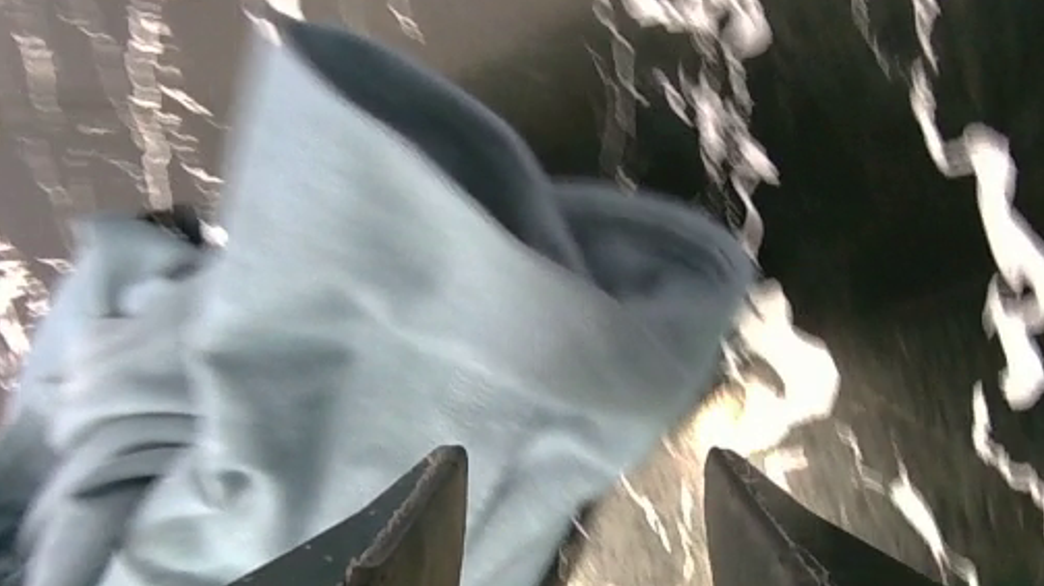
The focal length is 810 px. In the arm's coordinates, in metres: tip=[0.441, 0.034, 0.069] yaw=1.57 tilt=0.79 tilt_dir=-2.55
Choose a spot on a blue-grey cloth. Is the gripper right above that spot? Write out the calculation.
Blue-grey cloth: pixel (407, 297)
Spot straight below the gripper: (634, 431)
Error right in the image ≈ -0.040 m
Error up in the image ≈ 0.028 m
Image right, in the arm's axes = (cos(yaw), sin(yaw)) = (cos(1.57), sin(1.57)) = (0.001, 1.000)
Image up, in the arm's axes = (-sin(yaw), cos(yaw)) = (-1.000, 0.001)
Move = error right · image right + error up · image up = -0.040 · (0.001, 1.000) + 0.028 · (-1.000, 0.001) = (-0.028, -0.040) m
Goal = tip + move = (0.441, 0.034) + (-0.028, -0.040) = (0.413, -0.006) m
Distance to move = √((-0.028)² + (-0.040)²) = 0.049 m
Lined up (within 0.02 m)? 0.049 ≥ 0.02, so no
